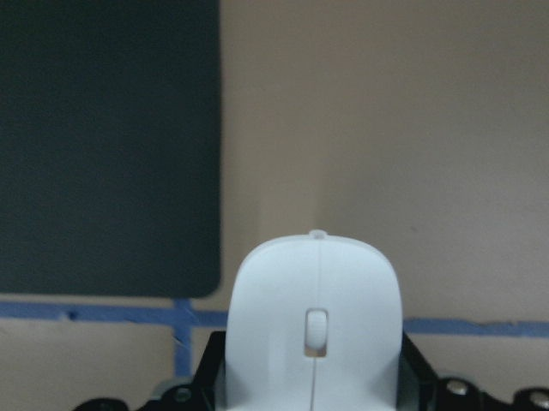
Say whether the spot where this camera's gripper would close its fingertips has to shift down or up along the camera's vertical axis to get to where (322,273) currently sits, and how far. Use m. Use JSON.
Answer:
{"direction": "up", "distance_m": 0.035}

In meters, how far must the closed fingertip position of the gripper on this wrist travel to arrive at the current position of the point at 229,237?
0.07

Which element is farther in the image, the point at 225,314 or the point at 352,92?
the point at 225,314

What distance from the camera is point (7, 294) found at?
0.677ft

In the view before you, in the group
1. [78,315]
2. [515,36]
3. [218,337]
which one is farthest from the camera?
[78,315]

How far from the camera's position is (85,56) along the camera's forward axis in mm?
178

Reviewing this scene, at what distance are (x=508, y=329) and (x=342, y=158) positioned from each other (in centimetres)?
13.8

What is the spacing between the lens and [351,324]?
13.3cm

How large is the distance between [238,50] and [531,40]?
13.8 centimetres

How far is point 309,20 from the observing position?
0.18 metres

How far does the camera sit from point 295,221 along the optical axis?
0.669 ft

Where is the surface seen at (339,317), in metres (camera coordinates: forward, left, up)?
(0.132, -0.021, -0.037)

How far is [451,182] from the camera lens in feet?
0.67

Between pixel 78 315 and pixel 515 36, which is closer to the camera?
pixel 515 36

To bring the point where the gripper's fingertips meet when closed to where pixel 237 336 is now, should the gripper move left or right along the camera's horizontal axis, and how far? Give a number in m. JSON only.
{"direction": "left", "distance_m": 0.025}

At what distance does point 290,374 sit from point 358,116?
12.1 cm

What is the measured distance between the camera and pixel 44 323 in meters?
0.21

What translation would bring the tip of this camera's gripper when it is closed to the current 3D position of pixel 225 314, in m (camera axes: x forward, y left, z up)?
(0.055, 0.039, -0.001)

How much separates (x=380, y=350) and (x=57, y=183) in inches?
6.40

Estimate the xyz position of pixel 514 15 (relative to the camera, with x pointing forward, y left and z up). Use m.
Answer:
(0.184, -0.111, 0.089)

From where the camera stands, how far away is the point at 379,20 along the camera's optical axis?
182 mm

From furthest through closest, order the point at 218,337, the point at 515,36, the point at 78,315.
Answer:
the point at 78,315, the point at 515,36, the point at 218,337

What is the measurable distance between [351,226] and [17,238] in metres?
0.17

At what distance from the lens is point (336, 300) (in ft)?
0.43

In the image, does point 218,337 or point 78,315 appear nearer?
point 218,337

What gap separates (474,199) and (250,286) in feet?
0.45

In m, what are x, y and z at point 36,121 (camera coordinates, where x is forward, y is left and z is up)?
(0.183, 0.111, 0.039)
